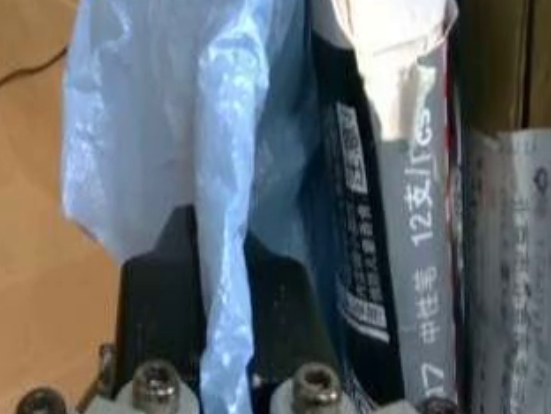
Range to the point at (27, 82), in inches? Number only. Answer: 42.0
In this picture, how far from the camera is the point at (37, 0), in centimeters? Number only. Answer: 116.5
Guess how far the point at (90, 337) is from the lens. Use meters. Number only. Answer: 0.923
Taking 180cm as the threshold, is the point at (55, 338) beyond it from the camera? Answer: Nope.
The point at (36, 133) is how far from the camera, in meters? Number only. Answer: 1.029
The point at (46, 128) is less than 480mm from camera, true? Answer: Nope.
